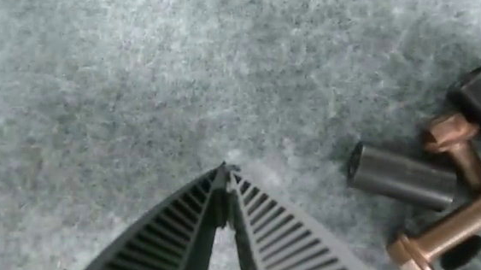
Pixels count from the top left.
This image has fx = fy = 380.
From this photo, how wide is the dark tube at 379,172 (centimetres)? ~1.5 centimetres
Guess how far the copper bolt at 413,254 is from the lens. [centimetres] ~13.6 centimetres
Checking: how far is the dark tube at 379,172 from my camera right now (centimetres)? ~14.1 centimetres
